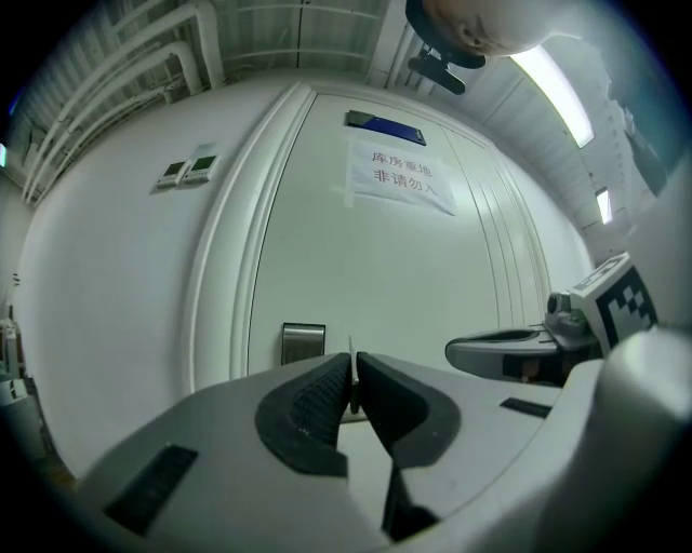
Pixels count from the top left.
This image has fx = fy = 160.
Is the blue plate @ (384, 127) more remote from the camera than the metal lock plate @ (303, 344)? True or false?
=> true
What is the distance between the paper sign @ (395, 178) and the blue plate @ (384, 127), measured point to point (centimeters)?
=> 25.2 centimeters
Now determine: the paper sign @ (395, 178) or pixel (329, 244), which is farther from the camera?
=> the paper sign @ (395, 178)
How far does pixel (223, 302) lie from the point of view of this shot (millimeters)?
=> 226 millimeters
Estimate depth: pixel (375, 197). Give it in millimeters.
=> 344 millimeters
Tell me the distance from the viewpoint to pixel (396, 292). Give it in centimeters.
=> 29.7 centimeters
